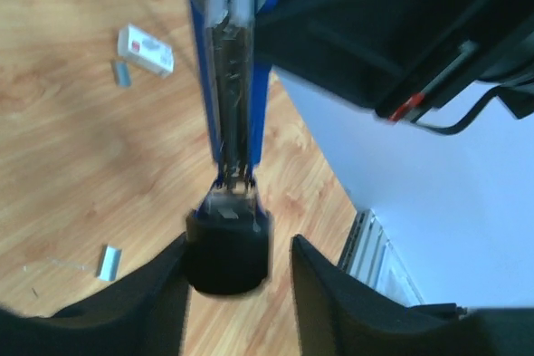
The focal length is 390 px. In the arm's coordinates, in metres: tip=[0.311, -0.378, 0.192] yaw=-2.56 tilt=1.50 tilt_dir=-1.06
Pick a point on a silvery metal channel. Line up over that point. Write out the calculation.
Silvery metal channel: at (233, 87)
Where the gripper would land: (49, 321)
Gap right in the image ≈ -0.041 m, ignoring height (the point only appears right of the landing spot because of the viewpoint)
Gap up in the image ≈ 0.022 m
Image right, in the arm's axes = (cos(yaw), sin(yaw)) = (cos(-2.56), sin(-2.56)) = (-0.836, -0.549)
Image up, in the arm's axes = (-sin(yaw), cos(yaw)) = (0.549, -0.836)
Move = gap right × image right + gap up × image up = -0.041 × (-0.836, -0.549) + 0.022 × (0.549, -0.836) = (0.046, 0.004) m
New position = tip + move = (0.311, -0.378) + (0.046, 0.004) = (0.357, -0.374) m
Distance to move = √(0.046² + 0.004²) = 0.046 m
Lined up before moving (within 0.02 m)? 0.046 ≥ 0.02, so no
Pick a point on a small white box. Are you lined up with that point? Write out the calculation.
Small white box: at (145, 49)
Where the gripper would land: (49, 321)
Gap right in the image ≈ 0.005 m
Gap up in the image ≈ 0.259 m
Image right, in the arm's axes = (cos(yaw), sin(yaw)) = (cos(-2.56), sin(-2.56)) = (-0.836, -0.549)
Image up, in the arm's axes = (-sin(yaw), cos(yaw)) = (0.549, -0.836)
Move = gap right × image right + gap up × image up = 0.005 × (-0.836, -0.549) + 0.259 × (0.549, -0.836) = (0.138, -0.219) m
New position = tip + move = (0.311, -0.378) + (0.138, -0.219) = (0.449, -0.597) m
Distance to move = √(0.138² + (-0.219)²) = 0.259 m
Lined up (within 0.02 m)? 0.259 ≥ 0.02, so no
